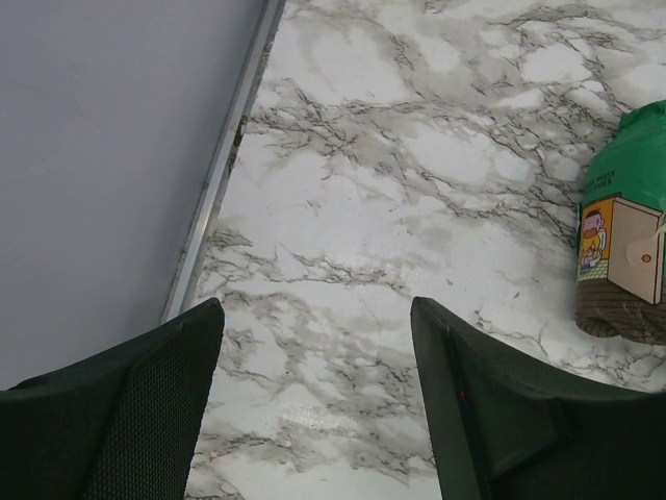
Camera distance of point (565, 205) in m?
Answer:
0.343 meters.
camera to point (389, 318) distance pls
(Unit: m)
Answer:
0.347 meters.
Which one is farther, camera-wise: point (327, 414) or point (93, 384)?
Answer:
Point (327, 414).
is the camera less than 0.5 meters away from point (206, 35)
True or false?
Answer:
True.
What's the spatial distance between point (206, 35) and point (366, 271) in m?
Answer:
0.247 meters.
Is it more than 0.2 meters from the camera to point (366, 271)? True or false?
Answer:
True.
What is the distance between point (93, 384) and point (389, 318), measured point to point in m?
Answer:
0.290 meters.
